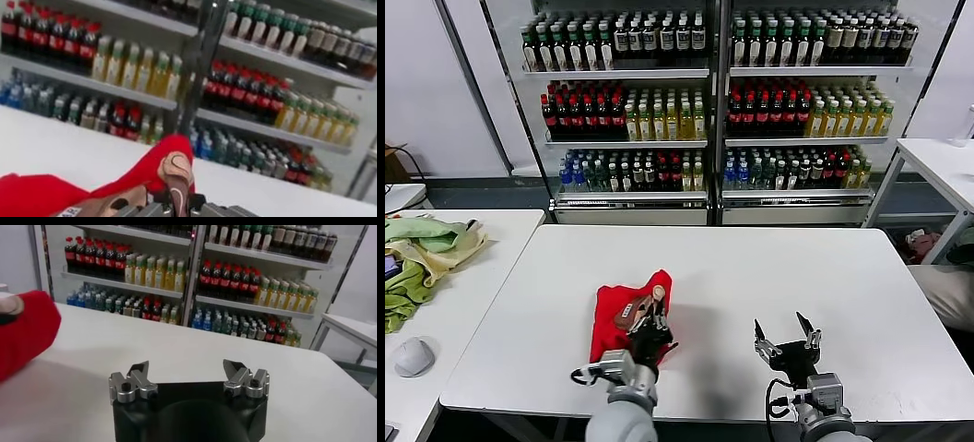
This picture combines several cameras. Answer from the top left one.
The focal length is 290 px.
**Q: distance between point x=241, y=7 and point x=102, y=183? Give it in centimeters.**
120.4 cm.

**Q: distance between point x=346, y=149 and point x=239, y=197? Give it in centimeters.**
131.5 cm.

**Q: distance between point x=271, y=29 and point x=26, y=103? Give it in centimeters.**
121.8 cm.

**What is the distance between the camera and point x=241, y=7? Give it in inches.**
55.3 in.

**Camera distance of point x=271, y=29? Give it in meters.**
1.442 m.

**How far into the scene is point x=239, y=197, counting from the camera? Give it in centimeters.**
51.4 cm.

